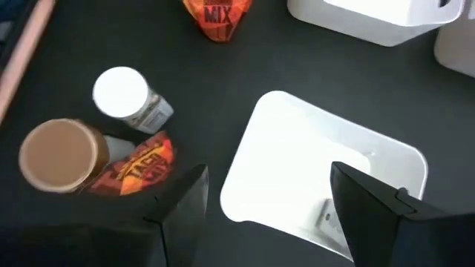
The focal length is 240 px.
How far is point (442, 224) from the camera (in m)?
0.05
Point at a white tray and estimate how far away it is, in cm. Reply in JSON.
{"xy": [297, 163], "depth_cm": 31.6}
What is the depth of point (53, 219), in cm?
28.5
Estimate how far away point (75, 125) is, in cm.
19.1
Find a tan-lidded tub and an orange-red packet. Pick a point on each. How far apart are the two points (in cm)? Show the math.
Tan-lidded tub: at (57, 154), depth ≈ 18.6 cm
Orange-red packet: at (137, 170), depth ≈ 22.8 cm
Gap across the image ≈ 4.9 cm
Depth gap = 22.8 - 18.6 = 4.2 cm
Straight-line distance = sqrt(gap across the image^2 + depth gap^2) = sqrt(4.9^2 + 4.2^2) = 6.5 cm
